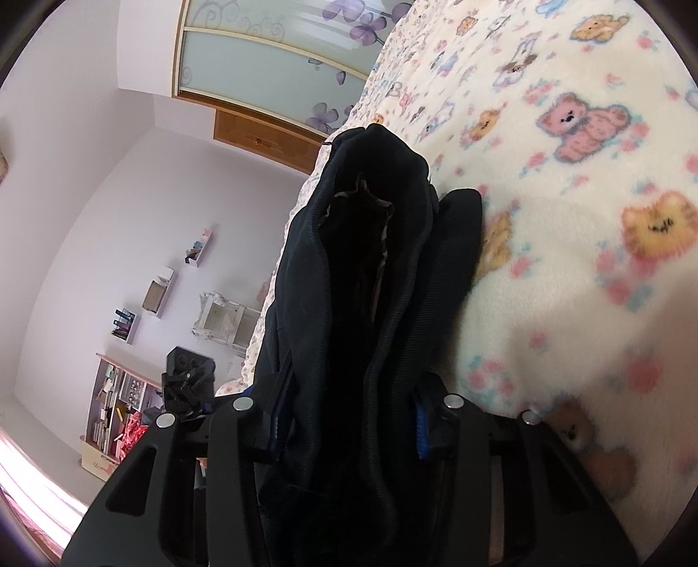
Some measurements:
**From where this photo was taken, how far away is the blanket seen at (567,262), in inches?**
~2.1 in

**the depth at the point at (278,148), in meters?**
~3.028 m

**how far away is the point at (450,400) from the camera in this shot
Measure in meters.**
~0.074 m

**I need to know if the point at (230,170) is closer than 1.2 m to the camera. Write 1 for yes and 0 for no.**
0

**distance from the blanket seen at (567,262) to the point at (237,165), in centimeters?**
~366.9 cm

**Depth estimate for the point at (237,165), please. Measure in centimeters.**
~303.3 cm

